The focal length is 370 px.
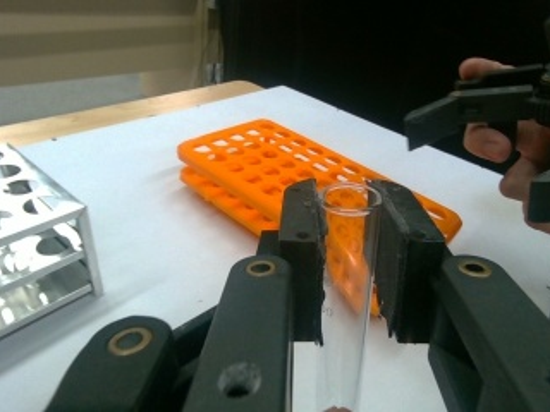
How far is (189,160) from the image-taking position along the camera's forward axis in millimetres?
345

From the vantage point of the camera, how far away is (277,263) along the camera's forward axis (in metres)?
0.08

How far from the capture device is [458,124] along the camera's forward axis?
0.24m

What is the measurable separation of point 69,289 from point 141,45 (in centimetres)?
165.8

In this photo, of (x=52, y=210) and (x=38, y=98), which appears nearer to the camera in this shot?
(x=52, y=210)

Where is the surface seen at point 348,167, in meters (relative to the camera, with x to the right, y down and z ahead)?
(0.072, -0.038, 0.362)

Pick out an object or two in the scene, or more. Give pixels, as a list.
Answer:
- clear glass test tube [346,258]

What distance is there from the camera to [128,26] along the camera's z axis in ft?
5.20

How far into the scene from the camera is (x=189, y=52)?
6.013 ft

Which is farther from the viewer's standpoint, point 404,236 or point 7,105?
point 7,105

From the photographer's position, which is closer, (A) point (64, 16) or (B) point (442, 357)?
(B) point (442, 357)

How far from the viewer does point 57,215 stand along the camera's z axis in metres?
0.22

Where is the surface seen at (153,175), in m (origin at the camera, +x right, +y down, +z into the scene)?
(-0.124, -0.031, 0.396)

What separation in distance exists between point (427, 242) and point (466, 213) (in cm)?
37.3

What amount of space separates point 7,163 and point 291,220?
244mm

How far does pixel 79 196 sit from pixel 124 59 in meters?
1.50

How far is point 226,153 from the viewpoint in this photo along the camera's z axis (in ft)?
1.16

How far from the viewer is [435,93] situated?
1079 mm
